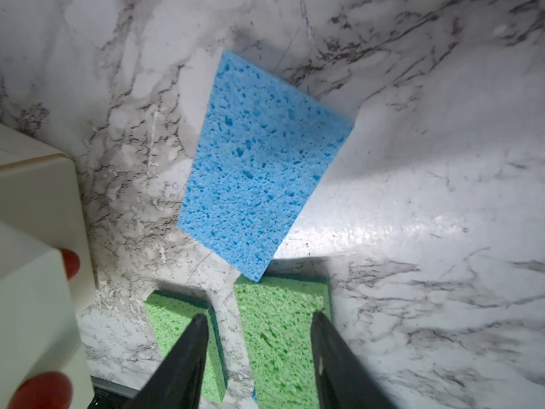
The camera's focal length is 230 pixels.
Not the pixel distance, the real one: how far is the surface at (484, 180) from the surface at (357, 243)? Answer: 6.6 cm
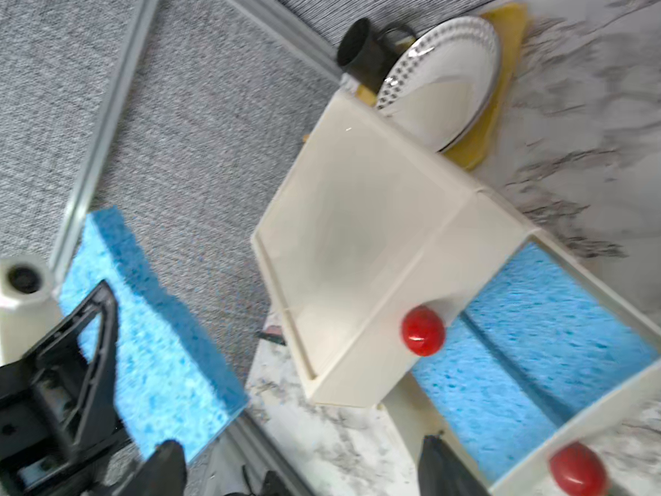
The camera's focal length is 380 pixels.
Not the pixel distance, the real one: how far is the surface at (94, 454) from the surface at (617, 111)? Answer: 51.3 cm
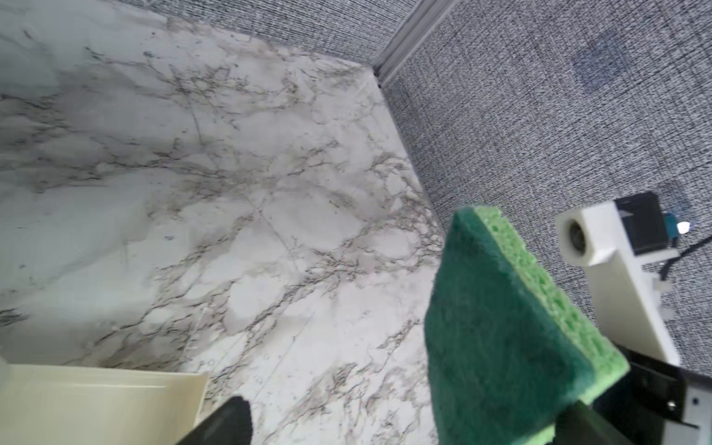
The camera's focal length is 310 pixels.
Not the pixel distance, the real one: how far is the surface at (347, 296) from the surface at (444, 172)? Answer: 37.2 cm
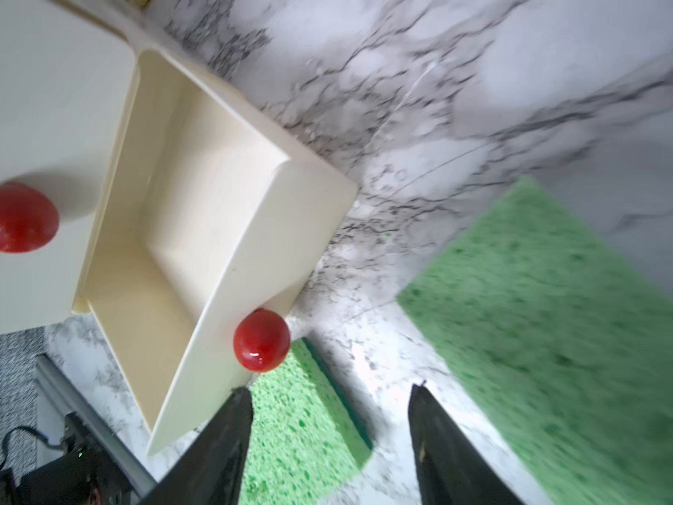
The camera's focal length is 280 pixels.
Not the pixel distance, the real one: how far is the surface at (377, 397) from the surface at (299, 400)? Answer: 4.5 cm
